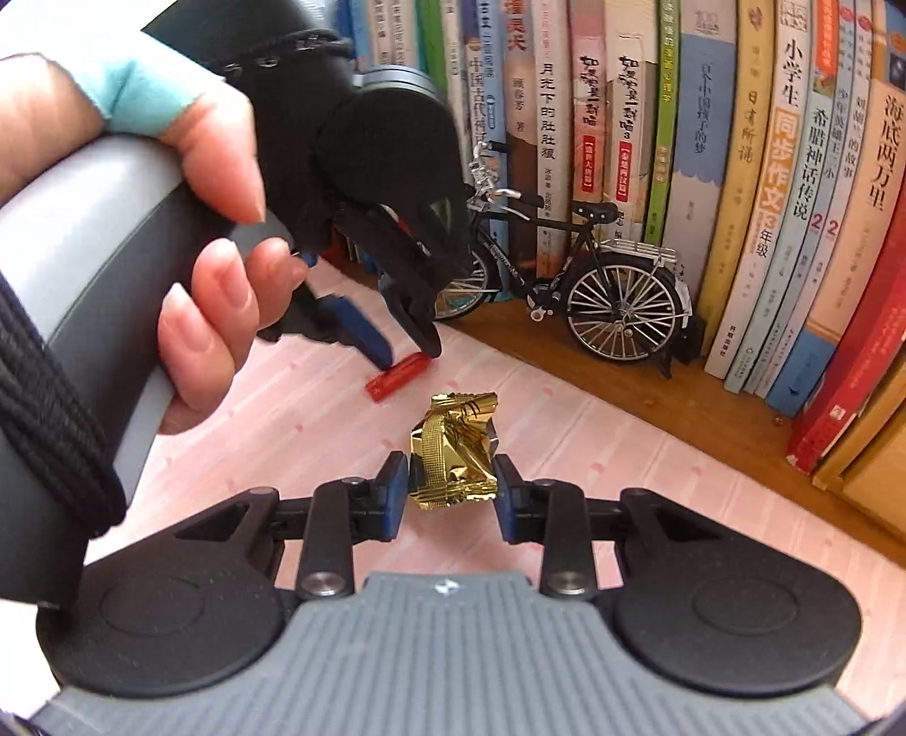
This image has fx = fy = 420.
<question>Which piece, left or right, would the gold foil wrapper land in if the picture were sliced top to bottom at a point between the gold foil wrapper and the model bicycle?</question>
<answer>left</answer>
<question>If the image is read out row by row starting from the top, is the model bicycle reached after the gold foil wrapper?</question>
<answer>no</answer>
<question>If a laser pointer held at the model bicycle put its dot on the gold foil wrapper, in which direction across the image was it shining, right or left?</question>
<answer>left</answer>
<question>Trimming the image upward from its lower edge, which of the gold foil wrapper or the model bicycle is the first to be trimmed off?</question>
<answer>the gold foil wrapper</answer>
